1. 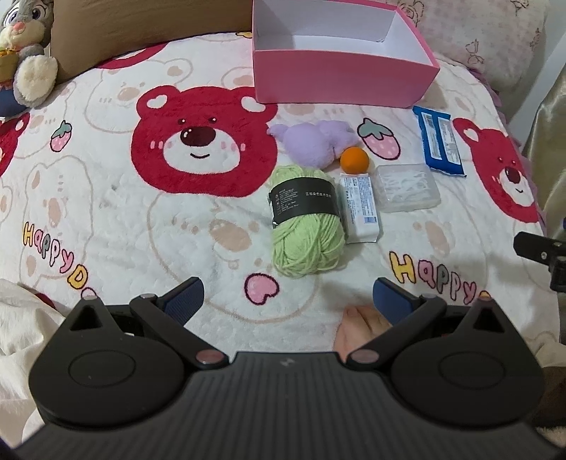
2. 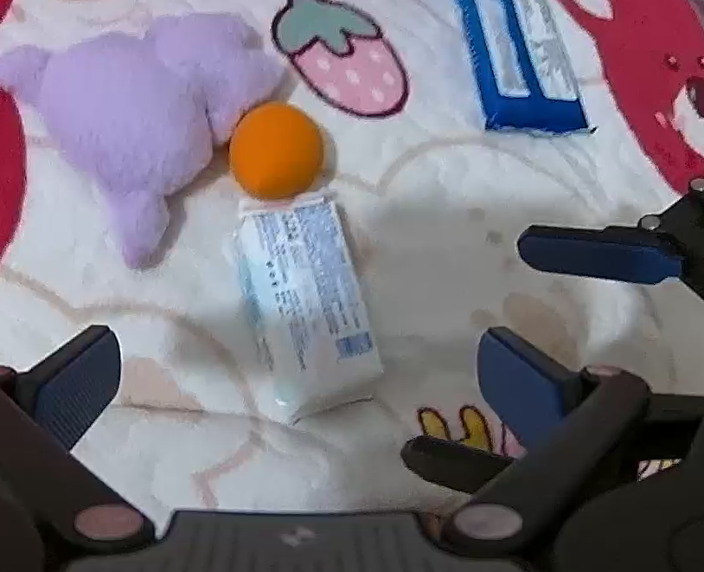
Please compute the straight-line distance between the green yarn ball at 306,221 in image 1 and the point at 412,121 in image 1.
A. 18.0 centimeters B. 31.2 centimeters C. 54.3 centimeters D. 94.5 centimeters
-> B
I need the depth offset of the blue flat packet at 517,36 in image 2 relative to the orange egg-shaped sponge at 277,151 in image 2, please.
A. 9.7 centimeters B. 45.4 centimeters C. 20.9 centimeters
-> A
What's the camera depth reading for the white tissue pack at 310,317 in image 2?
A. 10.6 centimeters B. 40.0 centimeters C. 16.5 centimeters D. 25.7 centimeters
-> D
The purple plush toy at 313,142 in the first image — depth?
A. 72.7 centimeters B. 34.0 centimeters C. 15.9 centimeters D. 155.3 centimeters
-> B
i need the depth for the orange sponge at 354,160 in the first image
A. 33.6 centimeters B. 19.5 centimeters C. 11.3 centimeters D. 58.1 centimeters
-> A
